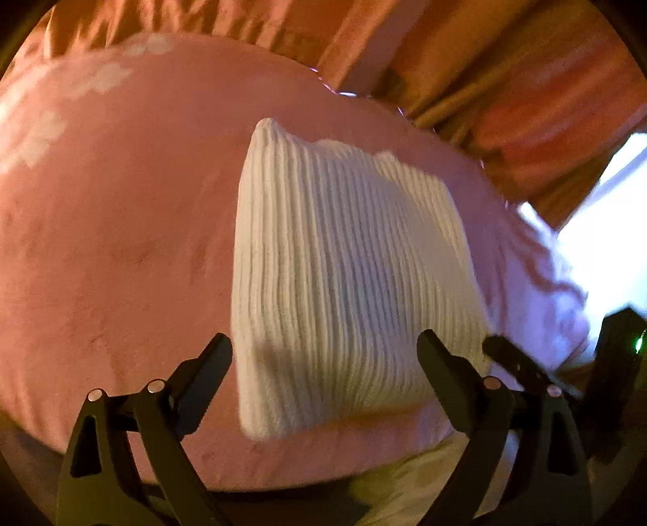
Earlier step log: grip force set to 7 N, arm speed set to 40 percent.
[request] Is pixel x=135, y=121 further back in the scene than pixel x=191, y=405?
[reply] Yes
[request] Depth difference? pixel x=174, y=106 vs. the pink blanket @ x=121, y=243. In m, please.
[reply] Approximately 0.069 m
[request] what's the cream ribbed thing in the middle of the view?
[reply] It's a piece of ribbed knit fabric, possibly a folded garment or hat.
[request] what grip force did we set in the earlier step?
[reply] The grip force was set to 7 N.
[request] Give me the range from the camera to pixel x=380, y=80. In m, please.
[reply] Approximately 0.401 m
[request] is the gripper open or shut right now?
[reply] open
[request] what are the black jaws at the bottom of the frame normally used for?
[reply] gripping and picking up objects
